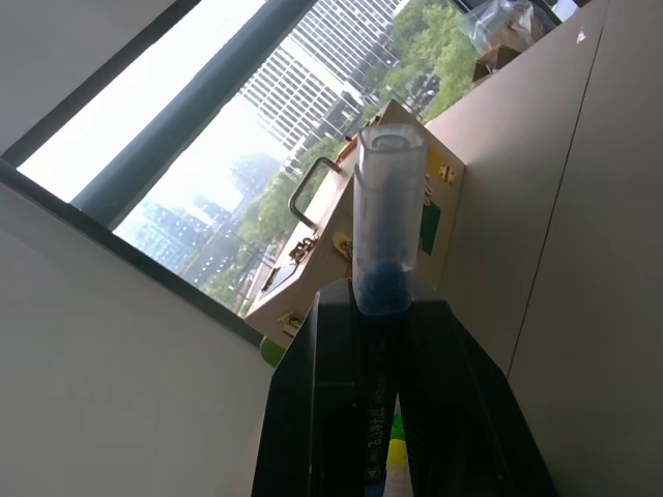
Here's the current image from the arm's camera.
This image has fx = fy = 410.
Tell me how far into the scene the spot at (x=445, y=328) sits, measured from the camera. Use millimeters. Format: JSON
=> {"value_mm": 71}
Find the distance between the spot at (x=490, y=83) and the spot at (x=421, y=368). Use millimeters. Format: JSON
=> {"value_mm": 688}
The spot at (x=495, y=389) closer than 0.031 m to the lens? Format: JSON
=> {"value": false}
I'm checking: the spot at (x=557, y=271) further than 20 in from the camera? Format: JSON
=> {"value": false}
